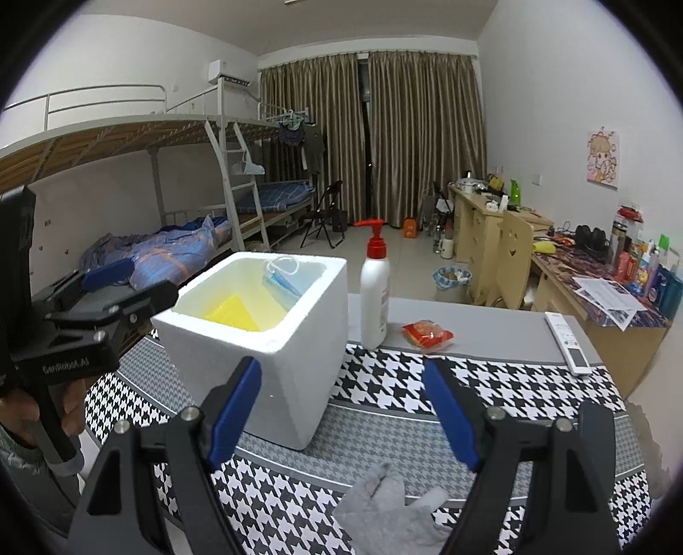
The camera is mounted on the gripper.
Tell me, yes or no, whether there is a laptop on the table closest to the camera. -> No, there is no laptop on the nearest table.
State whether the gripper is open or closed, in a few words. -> The gripper is open.
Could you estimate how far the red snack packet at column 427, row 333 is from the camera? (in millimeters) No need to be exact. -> approx. 403 millimeters
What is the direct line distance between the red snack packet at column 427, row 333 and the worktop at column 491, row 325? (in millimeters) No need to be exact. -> approx. 157 millimeters
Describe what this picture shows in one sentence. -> A gripper faces a table with a houndstooth-patterned cover holding a white box, a white pump bottle, a red packet, a white remote and a grey cloth item, in a dorm-style room with bunk beds, desks and closed curtains.
